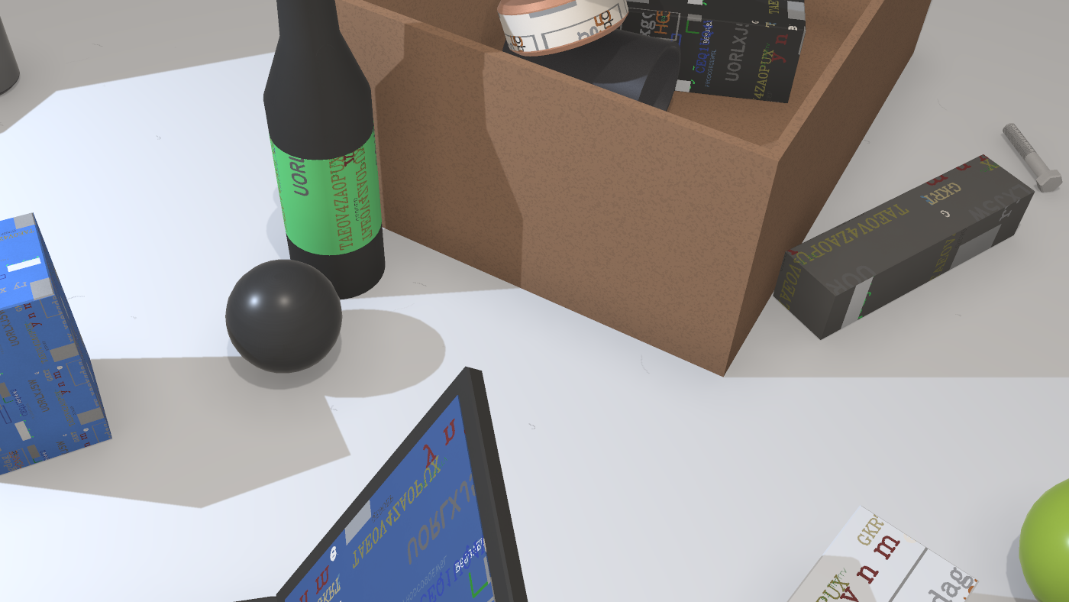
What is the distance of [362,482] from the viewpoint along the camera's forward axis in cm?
62.4

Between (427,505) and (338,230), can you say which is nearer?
(427,505)

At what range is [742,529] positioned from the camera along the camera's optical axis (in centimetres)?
61.3

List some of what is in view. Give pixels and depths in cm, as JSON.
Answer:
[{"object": "bolt", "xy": [1033, 160], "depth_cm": 82.1}, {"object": "ball", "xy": [283, 316], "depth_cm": 62.7}]

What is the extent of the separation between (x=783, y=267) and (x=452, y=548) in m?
0.357

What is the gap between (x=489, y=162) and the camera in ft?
2.191

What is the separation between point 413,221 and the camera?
0.741 metres

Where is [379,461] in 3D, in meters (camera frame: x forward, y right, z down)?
(0.634, -0.087, 0.090)

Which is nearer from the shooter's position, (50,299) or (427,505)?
(427,505)

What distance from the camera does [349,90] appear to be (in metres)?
0.616

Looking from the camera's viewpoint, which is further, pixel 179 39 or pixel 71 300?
pixel 179 39

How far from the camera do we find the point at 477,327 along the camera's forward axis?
0.705 m

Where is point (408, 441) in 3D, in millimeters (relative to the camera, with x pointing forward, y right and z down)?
(486, -54, 60)

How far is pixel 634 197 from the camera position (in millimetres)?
626

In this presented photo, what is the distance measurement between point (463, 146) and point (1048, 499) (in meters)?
0.371

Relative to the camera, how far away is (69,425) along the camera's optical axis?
2.016ft

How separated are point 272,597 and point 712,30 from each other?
51.1 centimetres

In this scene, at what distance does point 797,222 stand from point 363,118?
0.277 meters
